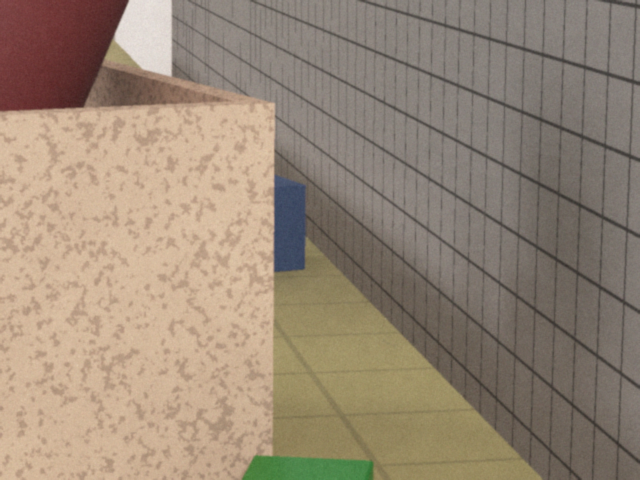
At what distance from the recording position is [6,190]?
44.9cm

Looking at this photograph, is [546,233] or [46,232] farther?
[546,233]

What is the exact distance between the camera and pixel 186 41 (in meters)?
2.131

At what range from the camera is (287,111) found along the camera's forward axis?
1477mm

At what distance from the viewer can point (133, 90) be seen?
546 mm

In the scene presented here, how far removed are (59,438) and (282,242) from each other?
400mm

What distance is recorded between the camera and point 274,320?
76.7cm

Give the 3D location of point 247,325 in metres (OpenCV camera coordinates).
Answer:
(-0.019, 0.022, 0.484)

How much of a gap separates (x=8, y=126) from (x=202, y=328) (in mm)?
73

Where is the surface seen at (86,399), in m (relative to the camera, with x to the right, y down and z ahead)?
(-0.058, 0.040, 0.468)

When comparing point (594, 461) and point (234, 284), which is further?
point (594, 461)

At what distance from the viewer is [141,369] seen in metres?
0.473

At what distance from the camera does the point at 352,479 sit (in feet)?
1.520

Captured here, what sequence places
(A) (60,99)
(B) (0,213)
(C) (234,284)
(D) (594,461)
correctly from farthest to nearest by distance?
(D) (594,461)
(A) (60,99)
(C) (234,284)
(B) (0,213)

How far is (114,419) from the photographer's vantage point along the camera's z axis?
1.548 ft

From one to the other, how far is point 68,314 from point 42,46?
8.2 centimetres

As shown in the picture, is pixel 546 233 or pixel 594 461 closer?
pixel 594 461

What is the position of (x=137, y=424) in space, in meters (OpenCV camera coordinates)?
(-0.046, 0.046, 0.475)

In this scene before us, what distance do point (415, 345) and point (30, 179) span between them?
25.09 inches

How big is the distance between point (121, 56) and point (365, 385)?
4.229ft

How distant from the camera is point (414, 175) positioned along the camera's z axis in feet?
3.493

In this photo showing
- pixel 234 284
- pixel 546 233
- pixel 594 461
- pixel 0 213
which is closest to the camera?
pixel 0 213

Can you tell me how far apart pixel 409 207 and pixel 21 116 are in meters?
0.642
